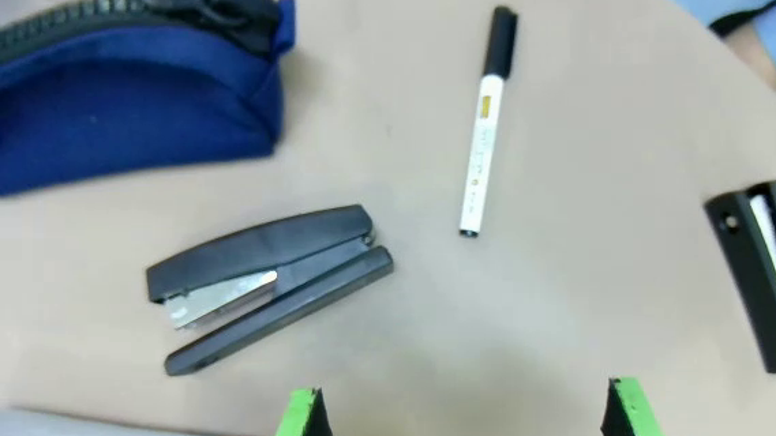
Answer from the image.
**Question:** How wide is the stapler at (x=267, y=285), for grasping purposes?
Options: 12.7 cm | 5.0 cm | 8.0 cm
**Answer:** 5.0 cm

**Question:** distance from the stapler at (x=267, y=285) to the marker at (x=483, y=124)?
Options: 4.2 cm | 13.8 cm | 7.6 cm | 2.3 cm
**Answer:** 13.8 cm

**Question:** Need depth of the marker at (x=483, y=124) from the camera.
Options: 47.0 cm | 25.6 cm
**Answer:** 25.6 cm

